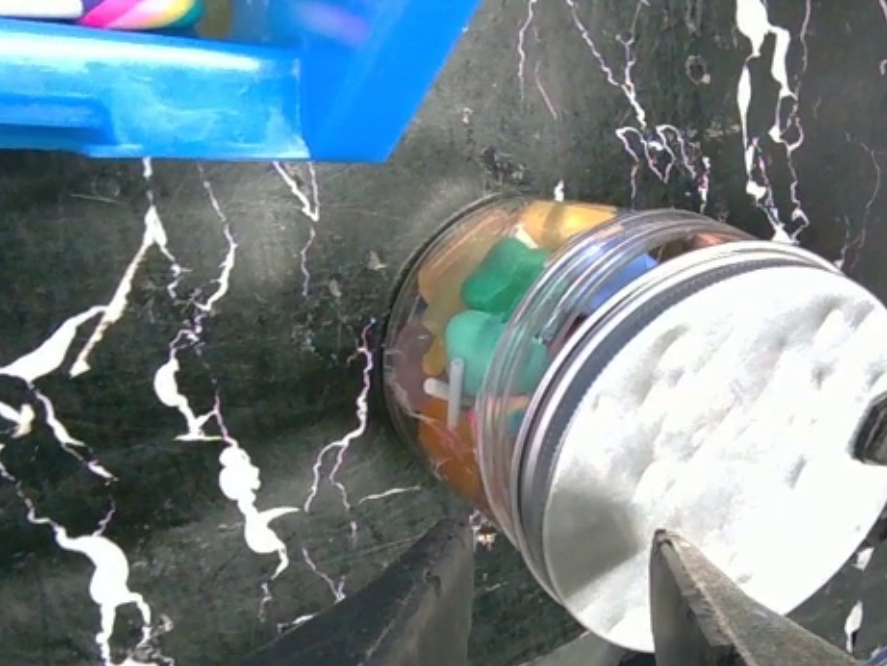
[INFO] width of the jar in scene: 74 mm.
[INFO] the jar span: 116 mm.
[INFO] the blue bin vs the lid near column 735, row 366 closest: The blue bin.
